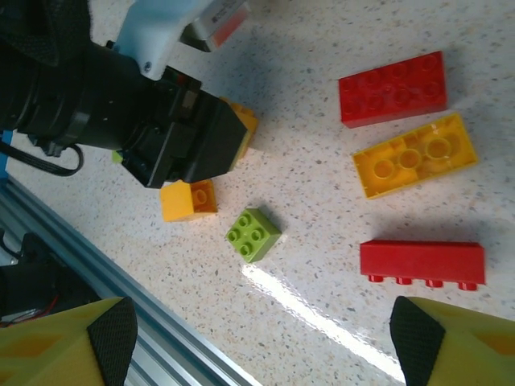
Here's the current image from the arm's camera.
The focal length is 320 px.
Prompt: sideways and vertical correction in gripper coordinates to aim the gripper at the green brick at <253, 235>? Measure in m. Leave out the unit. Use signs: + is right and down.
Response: (-0.006, 0.064)

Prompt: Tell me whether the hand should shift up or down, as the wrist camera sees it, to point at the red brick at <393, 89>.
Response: up

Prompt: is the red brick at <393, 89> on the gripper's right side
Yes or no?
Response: Yes

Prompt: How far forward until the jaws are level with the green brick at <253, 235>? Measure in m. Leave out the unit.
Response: 0.140

